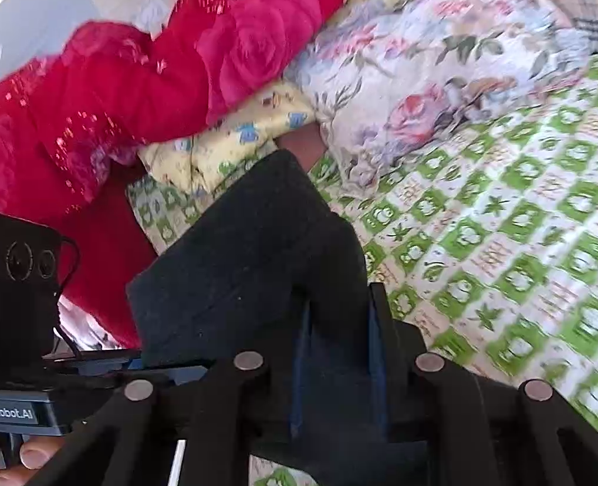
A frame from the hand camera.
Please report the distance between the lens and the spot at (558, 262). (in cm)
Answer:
24.8 centimetres
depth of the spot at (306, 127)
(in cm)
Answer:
59.0 centimetres
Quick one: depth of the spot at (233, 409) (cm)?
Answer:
7.0 centimetres
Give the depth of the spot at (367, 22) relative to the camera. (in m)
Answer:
0.457 metres
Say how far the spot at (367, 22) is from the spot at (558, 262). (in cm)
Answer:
42.4 centimetres
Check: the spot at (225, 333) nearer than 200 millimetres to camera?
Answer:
yes
